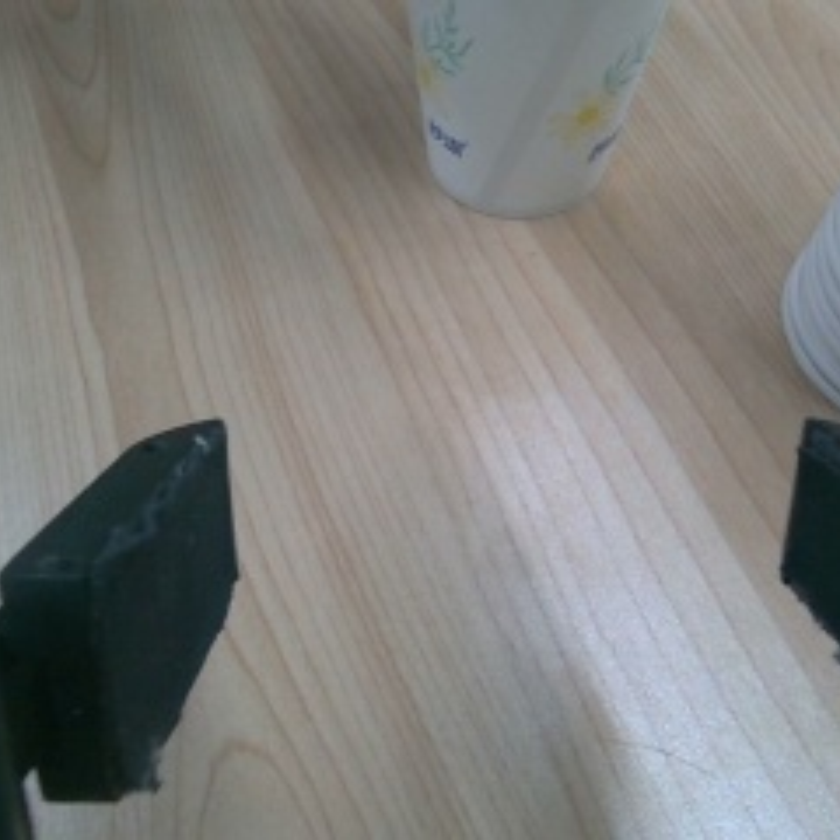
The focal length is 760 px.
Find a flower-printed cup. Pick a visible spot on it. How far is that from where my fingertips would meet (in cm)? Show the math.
Where the fingertips would meet: pixel (503, 463), depth ≈ 11.2 cm
Flower-printed cup: pixel (537, 96), depth ≈ 17.5 cm
Ahead = object depth − fingertip depth = 17.5 − 11.2 = 6.3 cm
Right of the fingertips ≈ 1.3 cm
Down from the fingertips ≈ -8.1 cm
Straight-line distance = √(ahead² + right² + down²) = √(6.3² + 1.3² + (-8.1)²) = 10.3 cm
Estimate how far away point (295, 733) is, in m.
0.148
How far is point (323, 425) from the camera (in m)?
0.182
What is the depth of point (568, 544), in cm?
16.7
